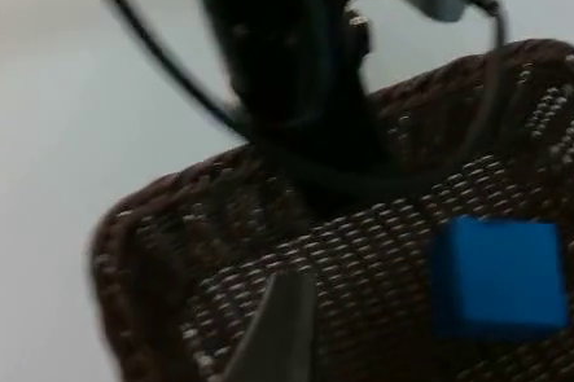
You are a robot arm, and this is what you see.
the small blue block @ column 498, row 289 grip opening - 7 cm
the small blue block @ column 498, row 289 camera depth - 43 cm
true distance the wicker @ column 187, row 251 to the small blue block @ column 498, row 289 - 17 cm
